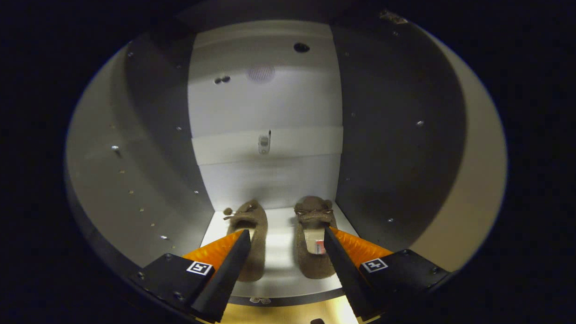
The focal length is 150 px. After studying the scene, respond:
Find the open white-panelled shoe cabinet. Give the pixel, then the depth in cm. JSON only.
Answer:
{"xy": [266, 111], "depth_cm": 29.7}

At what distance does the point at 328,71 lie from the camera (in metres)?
0.274

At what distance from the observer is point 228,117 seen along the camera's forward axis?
29.2 centimetres

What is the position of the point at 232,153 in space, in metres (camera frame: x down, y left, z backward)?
(-0.022, 0.123, -0.325)

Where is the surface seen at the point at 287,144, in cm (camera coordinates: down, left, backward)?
(-4.5, 0.2, -33.1)

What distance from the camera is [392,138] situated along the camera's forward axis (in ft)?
0.565

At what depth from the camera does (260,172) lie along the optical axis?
13.80 inches

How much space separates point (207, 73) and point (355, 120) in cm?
33.3

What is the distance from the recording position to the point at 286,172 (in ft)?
1.174

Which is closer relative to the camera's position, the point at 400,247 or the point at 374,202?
the point at 400,247

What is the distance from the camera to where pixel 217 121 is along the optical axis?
291mm

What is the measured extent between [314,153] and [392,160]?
0.190 meters

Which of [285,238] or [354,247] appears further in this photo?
[285,238]

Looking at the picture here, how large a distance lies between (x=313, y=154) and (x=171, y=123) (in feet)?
1.016

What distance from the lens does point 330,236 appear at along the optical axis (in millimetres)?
120

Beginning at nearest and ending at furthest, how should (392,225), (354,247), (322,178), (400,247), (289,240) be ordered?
(354,247), (400,247), (392,225), (289,240), (322,178)

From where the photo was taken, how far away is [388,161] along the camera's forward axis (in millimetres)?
187

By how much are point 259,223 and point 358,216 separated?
20.5cm
